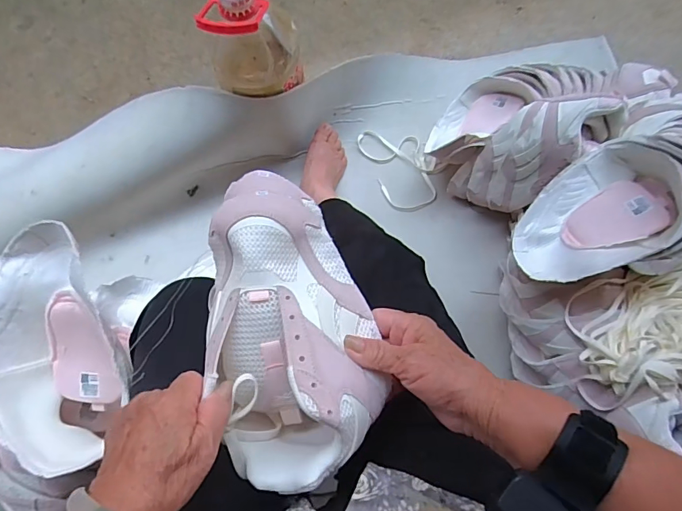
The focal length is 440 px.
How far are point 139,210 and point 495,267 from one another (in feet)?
2.149

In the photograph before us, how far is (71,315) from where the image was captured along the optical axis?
453 millimetres

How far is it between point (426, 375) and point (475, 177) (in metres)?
0.529

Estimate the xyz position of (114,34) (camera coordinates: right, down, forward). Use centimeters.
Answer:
(-53.6, -52.5, 105.0)

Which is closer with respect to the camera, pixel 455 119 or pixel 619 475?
pixel 619 475

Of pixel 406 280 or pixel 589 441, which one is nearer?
pixel 589 441

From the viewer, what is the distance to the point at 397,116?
0.951 metres

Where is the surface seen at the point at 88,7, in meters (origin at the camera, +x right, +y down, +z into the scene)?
(-0.619, -0.611, 1.089)

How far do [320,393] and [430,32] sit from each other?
3.191 feet

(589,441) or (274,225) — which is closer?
(589,441)

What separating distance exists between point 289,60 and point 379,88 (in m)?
0.262

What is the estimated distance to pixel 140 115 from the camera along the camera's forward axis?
763 mm

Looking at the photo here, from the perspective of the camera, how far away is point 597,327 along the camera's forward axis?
23.91 inches

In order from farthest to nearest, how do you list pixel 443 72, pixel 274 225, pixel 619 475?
pixel 443 72 → pixel 274 225 → pixel 619 475

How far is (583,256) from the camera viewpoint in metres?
0.590

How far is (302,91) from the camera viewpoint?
0.786 m

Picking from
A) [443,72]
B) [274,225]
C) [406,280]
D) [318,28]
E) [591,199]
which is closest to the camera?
[274,225]

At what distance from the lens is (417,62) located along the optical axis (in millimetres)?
904

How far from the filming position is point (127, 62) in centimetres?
102.1

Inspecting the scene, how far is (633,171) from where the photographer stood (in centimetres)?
60.8

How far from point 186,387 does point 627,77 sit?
825 mm

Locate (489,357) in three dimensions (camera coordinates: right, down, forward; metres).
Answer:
(0.247, 0.171, 0.740)

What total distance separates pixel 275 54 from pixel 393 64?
0.299 m
